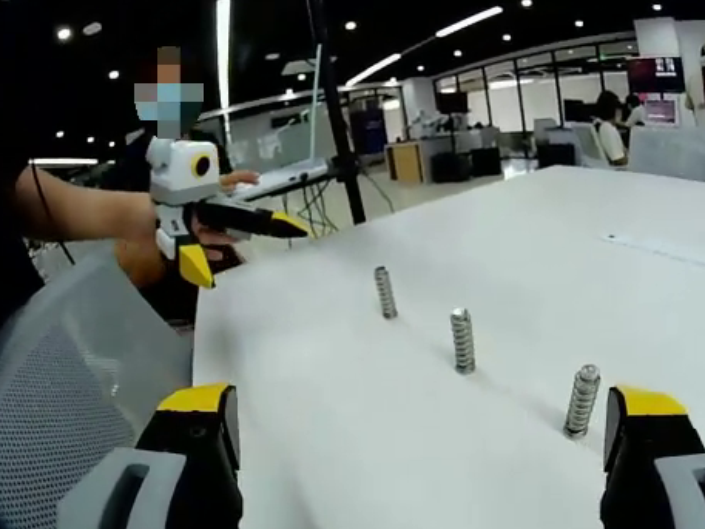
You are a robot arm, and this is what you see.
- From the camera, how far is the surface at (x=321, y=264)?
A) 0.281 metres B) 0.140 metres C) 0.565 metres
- C
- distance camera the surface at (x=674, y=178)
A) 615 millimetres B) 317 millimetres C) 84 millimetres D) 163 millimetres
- A
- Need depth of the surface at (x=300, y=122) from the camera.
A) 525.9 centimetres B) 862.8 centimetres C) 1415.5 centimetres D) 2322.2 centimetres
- A
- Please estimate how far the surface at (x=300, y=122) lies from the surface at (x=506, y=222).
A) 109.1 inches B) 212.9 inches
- B
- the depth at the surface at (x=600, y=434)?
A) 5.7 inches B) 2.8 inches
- A
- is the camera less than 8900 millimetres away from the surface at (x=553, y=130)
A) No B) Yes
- B
